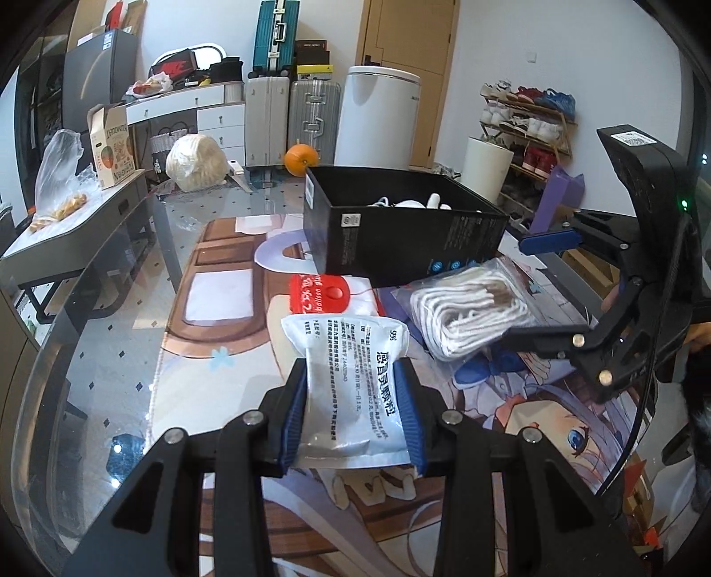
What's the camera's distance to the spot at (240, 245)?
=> approximately 26.3 centimeters
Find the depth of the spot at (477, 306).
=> approximately 17.4 centimeters
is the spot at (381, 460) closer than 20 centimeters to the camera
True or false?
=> true
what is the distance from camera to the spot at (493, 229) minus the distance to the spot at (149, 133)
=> approximately -123.4 centimeters
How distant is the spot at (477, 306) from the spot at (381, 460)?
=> approximately 12.2 centimeters
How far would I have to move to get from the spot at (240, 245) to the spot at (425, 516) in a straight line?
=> approximately 27.7 centimeters
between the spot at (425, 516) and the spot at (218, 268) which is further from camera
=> the spot at (218, 268)
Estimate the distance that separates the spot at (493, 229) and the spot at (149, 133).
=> approximately 253.2 centimeters
